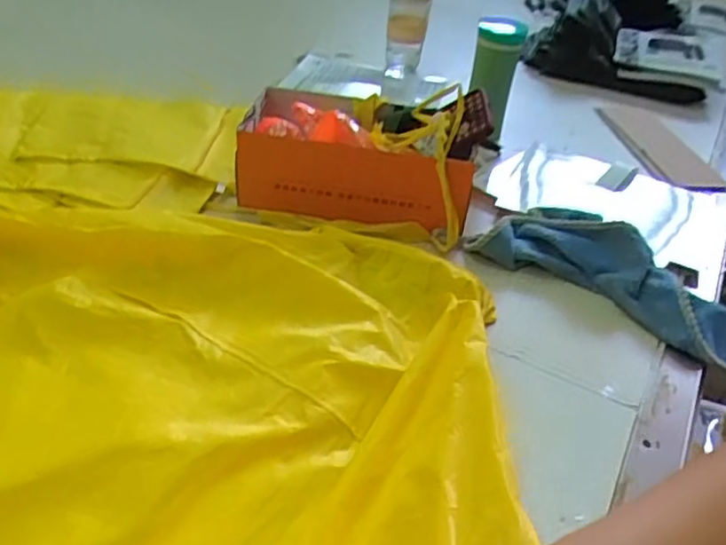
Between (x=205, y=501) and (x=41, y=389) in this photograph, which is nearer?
(x=205, y=501)

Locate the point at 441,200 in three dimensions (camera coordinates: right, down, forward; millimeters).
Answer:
(101, -93, 841)

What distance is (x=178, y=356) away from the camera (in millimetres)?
612

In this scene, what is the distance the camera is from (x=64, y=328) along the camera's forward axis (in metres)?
0.613

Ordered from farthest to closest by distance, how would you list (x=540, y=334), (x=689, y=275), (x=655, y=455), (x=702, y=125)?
(x=702, y=125) > (x=689, y=275) > (x=540, y=334) > (x=655, y=455)

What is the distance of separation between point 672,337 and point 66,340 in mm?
657

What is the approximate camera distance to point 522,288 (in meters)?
0.828

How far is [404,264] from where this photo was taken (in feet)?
2.484

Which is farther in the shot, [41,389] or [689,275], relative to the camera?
[689,275]

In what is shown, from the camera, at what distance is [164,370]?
0.598 metres

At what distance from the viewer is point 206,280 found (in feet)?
2.254

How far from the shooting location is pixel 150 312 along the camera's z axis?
0.641 m

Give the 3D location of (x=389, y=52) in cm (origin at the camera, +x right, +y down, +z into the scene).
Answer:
(5.0, -42.1, 125.0)

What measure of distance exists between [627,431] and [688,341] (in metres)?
0.179

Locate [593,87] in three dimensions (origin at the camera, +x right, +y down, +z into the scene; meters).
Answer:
(0.537, -0.431, 1.521)

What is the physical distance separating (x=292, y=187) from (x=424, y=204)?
17.4 cm

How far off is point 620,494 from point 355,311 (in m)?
0.307

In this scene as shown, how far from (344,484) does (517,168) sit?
84.7 centimetres

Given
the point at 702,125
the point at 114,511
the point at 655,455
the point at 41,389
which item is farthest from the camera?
the point at 702,125

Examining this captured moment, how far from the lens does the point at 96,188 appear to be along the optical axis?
0.820m

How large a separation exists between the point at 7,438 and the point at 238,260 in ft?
0.883

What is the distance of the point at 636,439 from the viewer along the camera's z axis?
2.092ft
